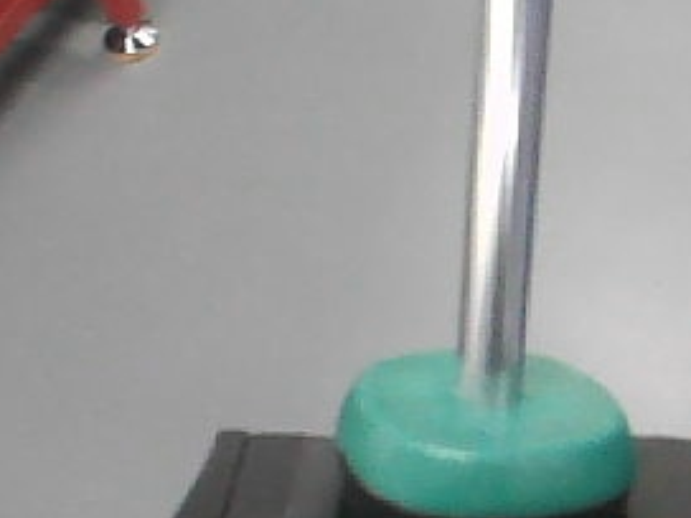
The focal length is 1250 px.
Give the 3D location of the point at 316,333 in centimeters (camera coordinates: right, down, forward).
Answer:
(-3.3, 8.9, 151.9)

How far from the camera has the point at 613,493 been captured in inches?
3.91

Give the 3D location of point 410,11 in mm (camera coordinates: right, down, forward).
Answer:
(97, -373, 1875)

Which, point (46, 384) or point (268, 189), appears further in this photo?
point (268, 189)

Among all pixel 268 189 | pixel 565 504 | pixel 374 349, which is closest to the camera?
pixel 565 504

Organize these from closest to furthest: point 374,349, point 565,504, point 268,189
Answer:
point 565,504, point 374,349, point 268,189

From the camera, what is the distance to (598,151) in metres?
1.657

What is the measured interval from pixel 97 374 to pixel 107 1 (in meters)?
0.579

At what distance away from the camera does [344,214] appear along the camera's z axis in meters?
1.629

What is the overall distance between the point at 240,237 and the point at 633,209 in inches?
19.86

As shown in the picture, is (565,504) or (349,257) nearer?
(565,504)

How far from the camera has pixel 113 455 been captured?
145.0 centimetres

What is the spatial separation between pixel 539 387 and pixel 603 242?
1.486 m

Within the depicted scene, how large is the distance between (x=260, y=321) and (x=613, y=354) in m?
0.423

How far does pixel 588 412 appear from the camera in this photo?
0.103 meters

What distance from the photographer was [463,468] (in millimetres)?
95

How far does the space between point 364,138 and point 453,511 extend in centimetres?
162.9

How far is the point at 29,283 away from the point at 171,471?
0.342m

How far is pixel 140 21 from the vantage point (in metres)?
1.858

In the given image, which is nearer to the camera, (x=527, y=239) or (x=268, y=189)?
(x=527, y=239)

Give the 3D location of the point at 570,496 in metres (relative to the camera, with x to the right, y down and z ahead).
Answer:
(0.017, 0.018, 0.096)

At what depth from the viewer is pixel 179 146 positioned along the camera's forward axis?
174.3cm

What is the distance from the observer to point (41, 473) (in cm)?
144.7
